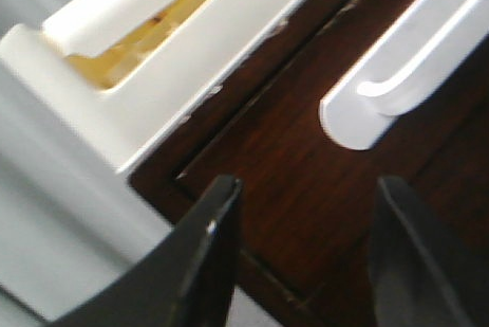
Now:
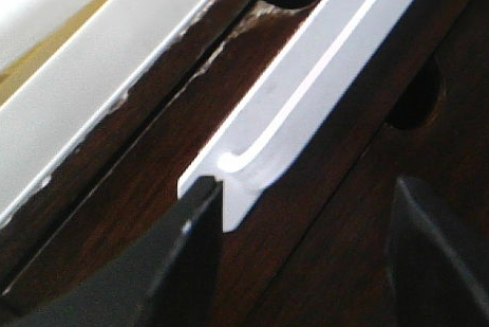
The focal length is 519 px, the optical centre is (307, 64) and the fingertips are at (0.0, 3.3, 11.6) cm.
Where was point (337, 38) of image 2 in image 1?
out of view
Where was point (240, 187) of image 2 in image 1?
[376, 112]
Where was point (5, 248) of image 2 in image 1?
[182, 140]
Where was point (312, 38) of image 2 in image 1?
out of view
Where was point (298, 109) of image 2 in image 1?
[441, 46]
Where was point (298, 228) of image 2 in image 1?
[423, 156]
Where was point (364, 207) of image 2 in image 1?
[487, 146]
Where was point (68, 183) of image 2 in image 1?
[234, 92]
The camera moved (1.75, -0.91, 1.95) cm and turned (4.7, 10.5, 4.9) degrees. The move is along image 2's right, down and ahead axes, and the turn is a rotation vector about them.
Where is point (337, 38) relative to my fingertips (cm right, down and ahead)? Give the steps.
Same point in image 1: out of view, so can't triangulate
Depth by eye ≈ 21.7 cm
Right of the camera = (x - centre x) · depth / focal length = (337 - 307) · 21.7 / 519 = 1.3 cm
Down from the camera = (y - centre y) · depth / focal length = (38 - 64) · 21.7 / 519 = -1.1 cm
From the fingertips = (right, down, depth) - fingertips = (1.3, -1.1, 21.7) - (0.0, 3.3, 11.6) = (1.3, -4.4, 10.1) cm
Would closing now pinch that exact spot? no
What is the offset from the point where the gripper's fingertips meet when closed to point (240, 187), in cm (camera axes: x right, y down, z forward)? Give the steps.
Same point in image 1: (376, 112)
Lens distortion: small
Without the rotation = (376, 112) rotated by (-4.7, -10.5, -4.9) degrees = (286, 153)
Shift in x = 286 - 240 = 46 px
Pixels from centre = 286 - 307 = -21 px
Depth = (focal length · move right - pixels from centre · move ahead) / shift = (519 · 1.75 - (-21) · 1.95) / 46 = (908.25 - (-40.95)) / 46 = 949.2 / 46 = 20.6 cm
Right of the camera = (x - centre x) · depth / focal length = (240 - 307) · 20.6 / 519 = -2.7 cm
Down from the camera = (y - centre y) · depth / focal length = (187 - 64) · 20.6 / 519 = 4.9 cm
From the fingertips = (right, down, depth) - fingertips = (-2.7, 4.9, 20.6) - (0.0, 3.3, 11.6) = (-2.7, 1.6, 9.0) cm
Would closing now pinch that exact spot? no
